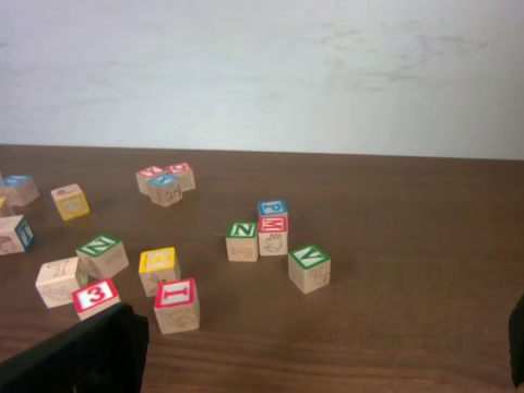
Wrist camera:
The left/right displacement of the yellow-faced cube at column 158, row 268 relative to the tool tip is 138 mm to the left.
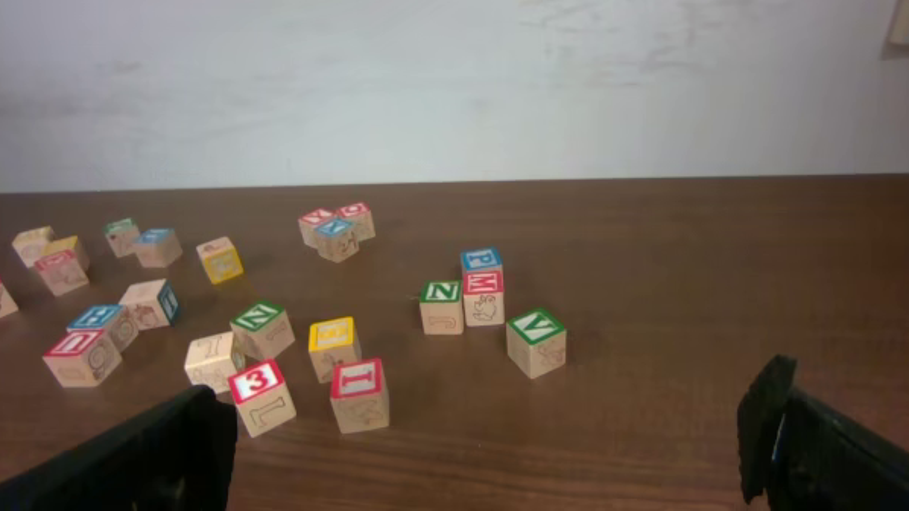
The left/right displacement of the yellow-faced cube at column 218, row 251 relative to the tool tip is 235 mm to the left.
